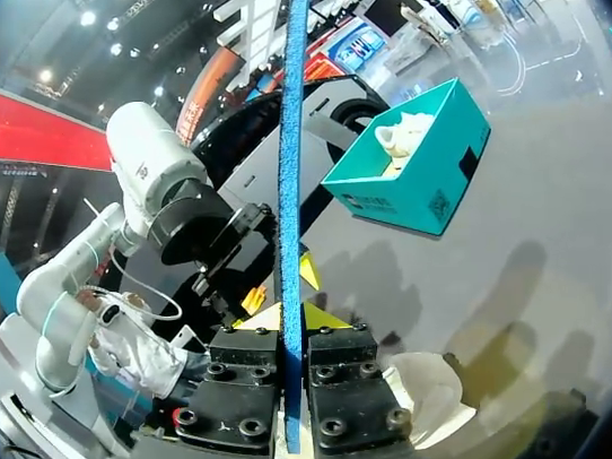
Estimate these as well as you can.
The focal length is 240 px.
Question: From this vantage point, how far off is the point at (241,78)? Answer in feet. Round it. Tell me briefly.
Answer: 19 ft, roughly.

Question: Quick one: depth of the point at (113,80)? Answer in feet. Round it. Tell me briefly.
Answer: Roughly 11 ft from the viewpoint.

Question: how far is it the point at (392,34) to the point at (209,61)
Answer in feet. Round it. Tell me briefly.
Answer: Roughly 18 ft in a straight line.

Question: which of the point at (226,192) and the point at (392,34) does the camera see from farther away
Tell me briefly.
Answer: Probably the point at (392,34).

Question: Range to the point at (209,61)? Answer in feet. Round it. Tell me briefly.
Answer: 17 ft, roughly.

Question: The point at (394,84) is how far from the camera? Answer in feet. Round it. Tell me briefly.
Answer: The point at (394,84) sits about 15 ft away.

